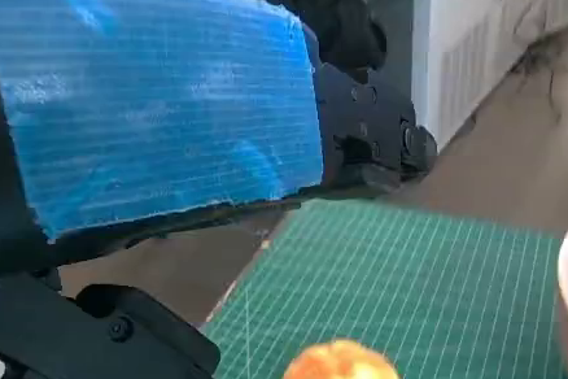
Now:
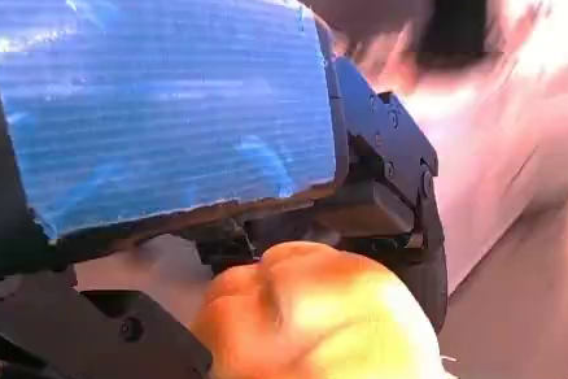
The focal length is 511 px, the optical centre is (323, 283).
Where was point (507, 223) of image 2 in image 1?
[515, 56]
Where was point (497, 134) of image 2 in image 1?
out of view
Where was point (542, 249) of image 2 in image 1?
[549, 83]
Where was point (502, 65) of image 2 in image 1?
out of view
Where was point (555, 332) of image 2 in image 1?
[556, 169]
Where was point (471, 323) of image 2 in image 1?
[476, 162]
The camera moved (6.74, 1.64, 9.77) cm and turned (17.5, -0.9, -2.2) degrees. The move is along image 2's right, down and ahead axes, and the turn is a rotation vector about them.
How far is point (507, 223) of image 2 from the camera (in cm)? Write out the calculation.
Match in image 1: (515, 56)
Lens distortion: small
Without the rotation = (515, 56) rotated by (-17.5, 0.9, 2.2) degrees = (514, 231)
Parallax in y = 231 - 223 = 8 px, too small to triangulate
Estimated depth ≈ 207.3 cm
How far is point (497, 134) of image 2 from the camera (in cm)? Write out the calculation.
Match in image 1: out of view, so can't triangulate
Estimated depth ≈ 182.0 cm
